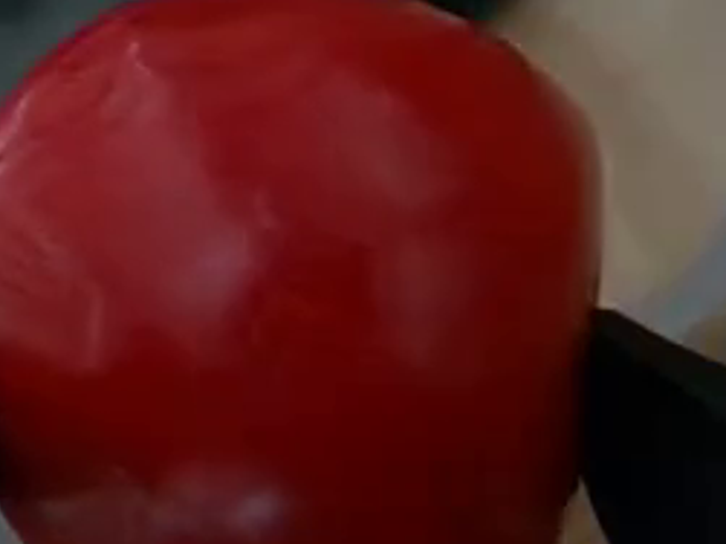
Q: So how far away from us is the spot at pixel (328, 371) in this picture?
(1) 0.341 m
(2) 0.686 m
(3) 0.169 m
(4) 0.084 m
A: 4
Q: From the camera, how far is the spot at pixel (79, 464)?
(1) 0.419 m
(2) 0.087 m
(3) 0.147 m
(4) 0.248 m
A: 2
Q: In this photo, does the spot at pixel (310, 311) lie less than 0.1 m from the point the shot was taken from?
(1) Yes
(2) No
A: 1
Q: what is distance between the spot at pixel (203, 452) and the spot at pixel (681, 128)
(1) 0.434 m
(2) 0.211 m
(3) 0.103 m
A: 1
Q: what depth is the spot at pixel (180, 163) at
(1) 0.082 m
(2) 0.041 m
A: 1
Q: whats closer to the camera the spot at pixel (443, 470) or the spot at pixel (681, 128)
(1) the spot at pixel (443, 470)
(2) the spot at pixel (681, 128)
A: 1
Q: How far off is the spot at pixel (203, 452) from whoever took this picture?
(1) 0.185 m
(2) 0.085 m
A: 2
Q: Estimate, in the real 3D scene, the distance from the spot at pixel (310, 311) to the spot at pixel (79, 464).
(1) 0.013 m
(2) 0.027 m
(3) 0.007 m
(4) 0.054 m
A: 2
